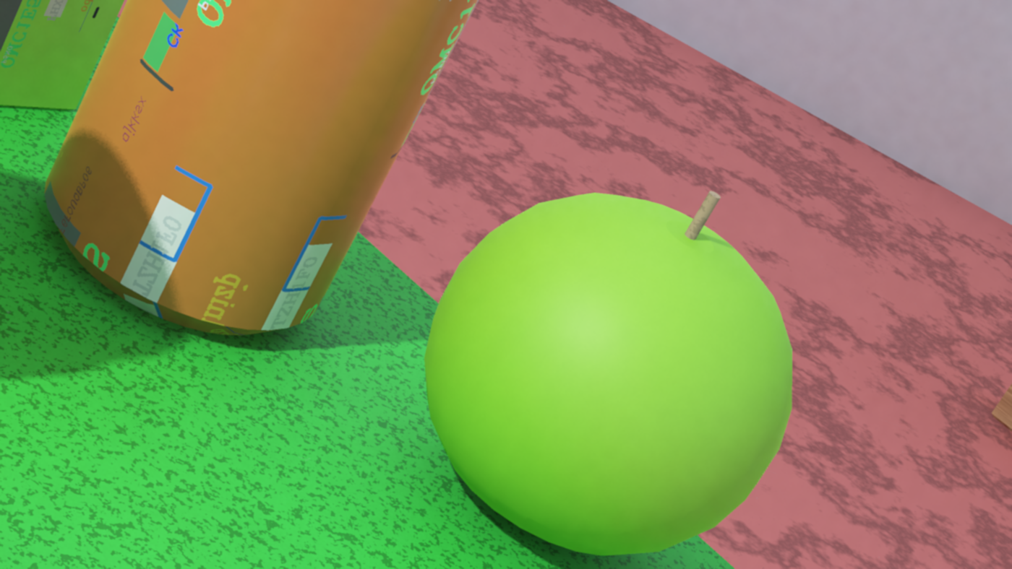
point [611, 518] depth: 17.4 inches
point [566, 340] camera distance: 17.0 inches
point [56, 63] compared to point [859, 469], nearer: point [56, 63]
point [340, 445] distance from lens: 18.3 inches
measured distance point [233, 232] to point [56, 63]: 3.5 inches
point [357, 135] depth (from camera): 17.9 inches
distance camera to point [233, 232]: 18.0 inches
